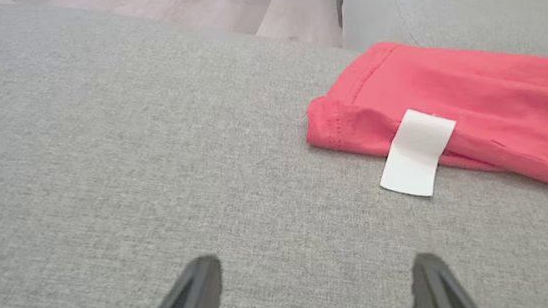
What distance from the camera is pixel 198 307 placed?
9.0 centimetres

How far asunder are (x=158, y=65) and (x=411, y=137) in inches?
6.70

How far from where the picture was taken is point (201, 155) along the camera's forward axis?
0.780 ft

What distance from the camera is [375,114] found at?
10.07 inches

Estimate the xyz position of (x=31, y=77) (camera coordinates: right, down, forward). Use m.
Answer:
(-0.137, -0.042, 0.297)

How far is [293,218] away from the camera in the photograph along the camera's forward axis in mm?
205

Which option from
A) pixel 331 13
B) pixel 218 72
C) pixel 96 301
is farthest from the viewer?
pixel 331 13

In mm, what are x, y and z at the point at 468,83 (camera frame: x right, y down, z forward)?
(121, -44, 307)

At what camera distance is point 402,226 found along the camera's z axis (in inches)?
8.12

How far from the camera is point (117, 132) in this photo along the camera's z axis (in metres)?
0.249

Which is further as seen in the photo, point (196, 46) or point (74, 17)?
point (74, 17)

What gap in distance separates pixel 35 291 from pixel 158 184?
0.224 ft

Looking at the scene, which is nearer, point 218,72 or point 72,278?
point 72,278

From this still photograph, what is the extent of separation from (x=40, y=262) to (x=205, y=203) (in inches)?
2.58

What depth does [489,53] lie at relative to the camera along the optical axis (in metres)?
0.373

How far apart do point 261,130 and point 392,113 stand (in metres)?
0.070

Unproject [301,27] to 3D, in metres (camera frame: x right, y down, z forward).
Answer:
(0.096, -0.423, 1.747)

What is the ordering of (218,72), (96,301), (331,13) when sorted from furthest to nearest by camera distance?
1. (331,13)
2. (218,72)
3. (96,301)

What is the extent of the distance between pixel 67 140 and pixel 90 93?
0.170 ft

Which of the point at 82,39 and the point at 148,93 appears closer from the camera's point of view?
the point at 148,93

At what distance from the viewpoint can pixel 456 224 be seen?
21.1 cm

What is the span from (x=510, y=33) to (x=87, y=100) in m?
0.559

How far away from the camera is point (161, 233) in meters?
0.191
